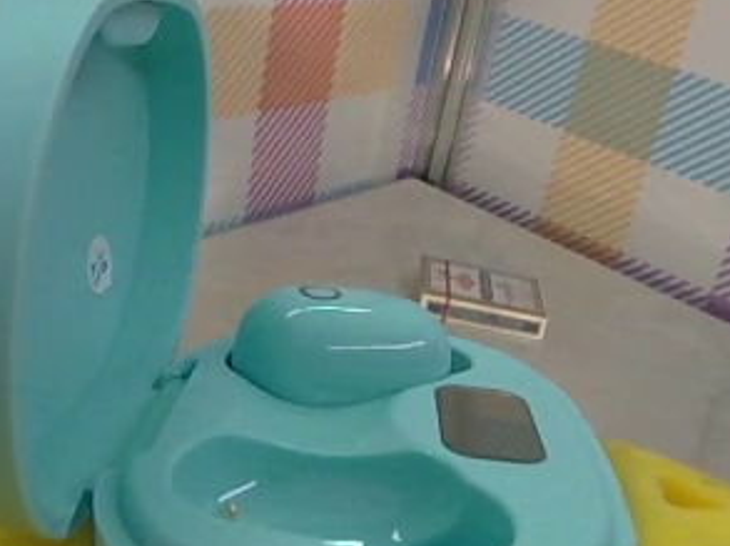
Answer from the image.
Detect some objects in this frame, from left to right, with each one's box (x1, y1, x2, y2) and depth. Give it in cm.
- turquoise wireless earbud: [229, 284, 451, 406], 8.6 cm
- small rectangular box: [419, 257, 546, 339], 68.4 cm

